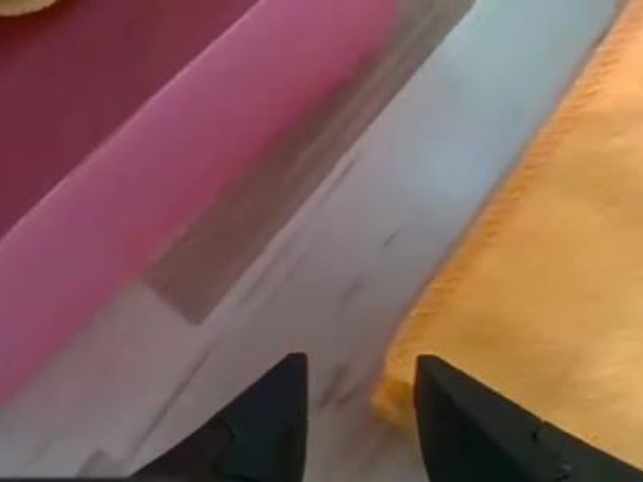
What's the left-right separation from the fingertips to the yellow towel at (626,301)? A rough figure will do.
Right 0.07 metres.
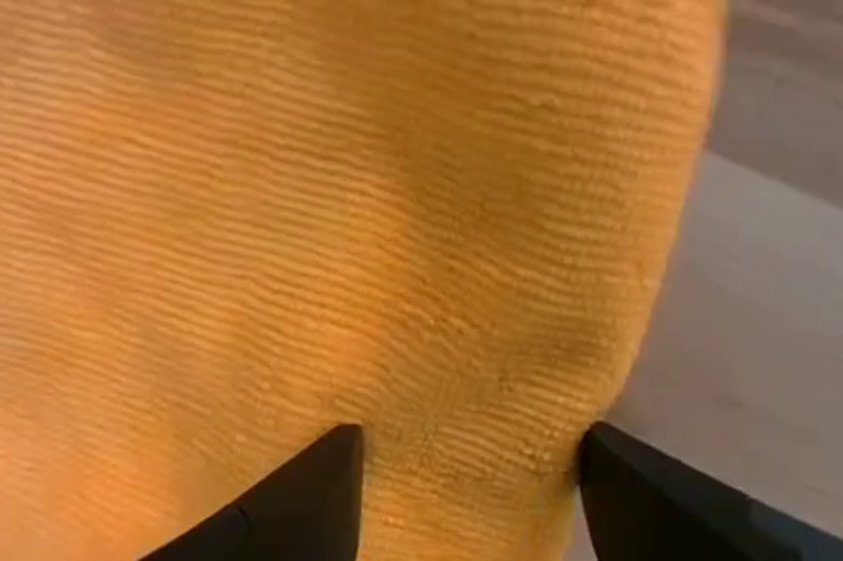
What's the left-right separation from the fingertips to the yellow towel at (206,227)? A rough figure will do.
Left 0.05 metres.
